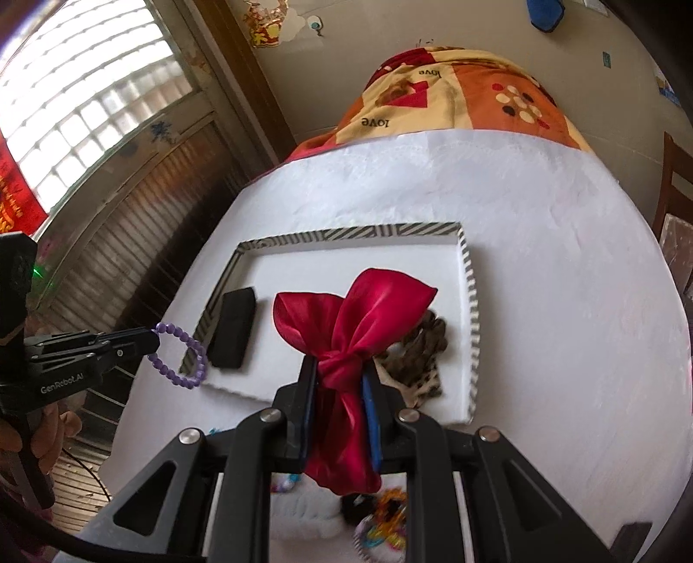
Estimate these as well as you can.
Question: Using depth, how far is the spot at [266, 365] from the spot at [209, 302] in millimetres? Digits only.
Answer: 129

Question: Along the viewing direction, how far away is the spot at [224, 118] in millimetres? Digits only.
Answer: 569

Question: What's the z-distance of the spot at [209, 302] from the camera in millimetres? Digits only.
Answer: 343

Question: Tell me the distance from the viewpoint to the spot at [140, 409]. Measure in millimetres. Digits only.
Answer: 313

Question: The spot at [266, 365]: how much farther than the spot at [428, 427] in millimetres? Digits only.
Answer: 224

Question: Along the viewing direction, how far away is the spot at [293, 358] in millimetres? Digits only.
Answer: 291

